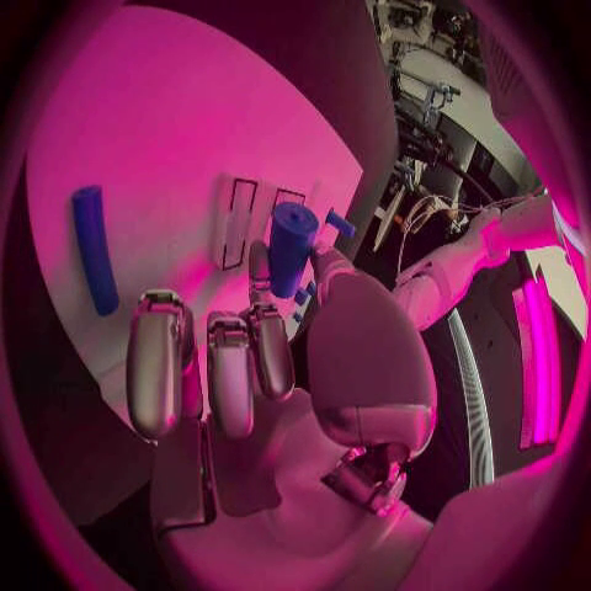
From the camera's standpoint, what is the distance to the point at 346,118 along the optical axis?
15.4 cm

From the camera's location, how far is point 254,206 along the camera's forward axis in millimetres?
112

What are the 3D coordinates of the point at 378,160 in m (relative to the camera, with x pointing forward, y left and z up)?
(0.323, -0.215, 0.264)

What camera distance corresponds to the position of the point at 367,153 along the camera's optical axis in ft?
0.824

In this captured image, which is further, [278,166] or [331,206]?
[331,206]

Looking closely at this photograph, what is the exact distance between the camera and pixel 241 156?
95mm

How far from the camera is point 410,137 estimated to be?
1.222 ft

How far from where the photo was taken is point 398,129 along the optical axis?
0.337 metres

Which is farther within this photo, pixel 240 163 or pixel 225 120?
pixel 240 163

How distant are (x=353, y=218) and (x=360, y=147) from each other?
175 millimetres

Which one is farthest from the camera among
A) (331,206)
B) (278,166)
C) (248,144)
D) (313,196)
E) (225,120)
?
(331,206)

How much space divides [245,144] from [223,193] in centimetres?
3.1

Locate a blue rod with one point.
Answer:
(92, 246)

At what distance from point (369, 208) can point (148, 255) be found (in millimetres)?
574

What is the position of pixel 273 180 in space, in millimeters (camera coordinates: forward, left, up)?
(129, 15, 79)

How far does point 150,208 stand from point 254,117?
3.11 inches

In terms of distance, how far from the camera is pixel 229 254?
0.119 m

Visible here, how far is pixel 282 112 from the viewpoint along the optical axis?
0.096 m
